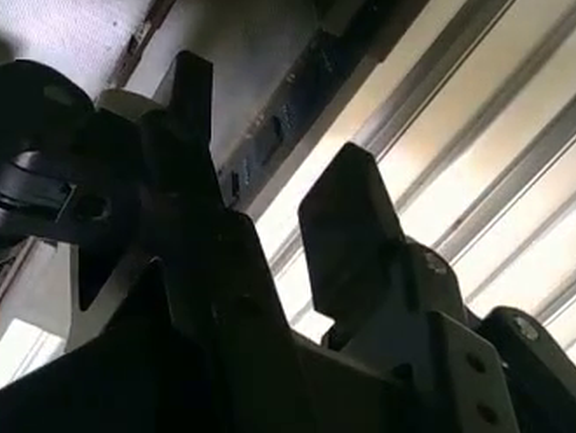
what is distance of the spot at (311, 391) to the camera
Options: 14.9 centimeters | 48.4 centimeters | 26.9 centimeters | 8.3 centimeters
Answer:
8.3 centimeters
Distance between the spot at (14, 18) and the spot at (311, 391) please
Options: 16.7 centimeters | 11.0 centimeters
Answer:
11.0 centimeters
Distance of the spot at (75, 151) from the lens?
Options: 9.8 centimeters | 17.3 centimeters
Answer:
9.8 centimeters
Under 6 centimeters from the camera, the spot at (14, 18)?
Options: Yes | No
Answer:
No
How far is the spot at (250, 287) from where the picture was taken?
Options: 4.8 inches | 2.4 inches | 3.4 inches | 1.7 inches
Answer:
3.4 inches
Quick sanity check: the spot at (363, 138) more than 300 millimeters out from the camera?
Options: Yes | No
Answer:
No
